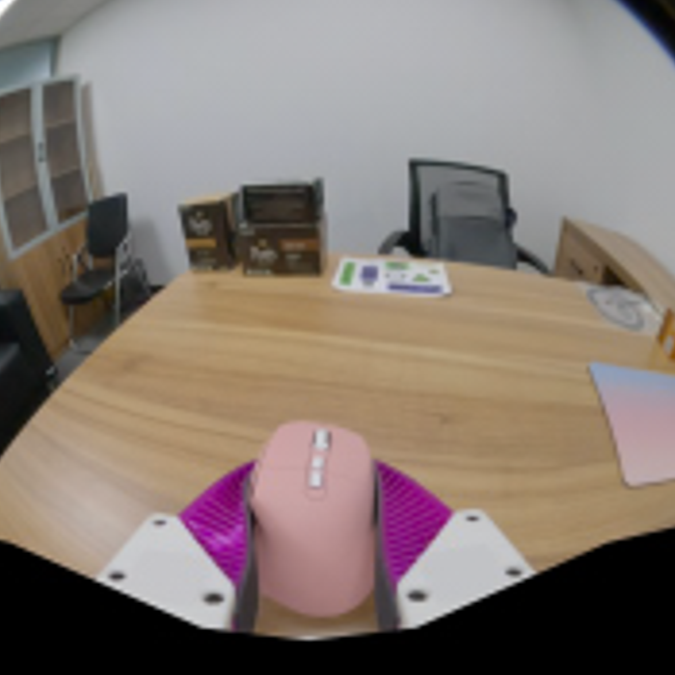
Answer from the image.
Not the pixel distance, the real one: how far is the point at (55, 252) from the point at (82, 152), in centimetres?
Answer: 74.5 centimetres or so.
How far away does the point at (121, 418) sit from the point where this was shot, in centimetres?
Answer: Roughly 32.0 centimetres.
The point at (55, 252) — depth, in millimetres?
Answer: It's about 1516 millimetres away.
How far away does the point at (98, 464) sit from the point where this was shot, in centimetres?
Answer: Approximately 26.4 centimetres.
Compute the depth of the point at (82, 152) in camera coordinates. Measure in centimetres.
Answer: 152.7 centimetres from the camera.
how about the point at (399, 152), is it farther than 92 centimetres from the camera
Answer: Yes
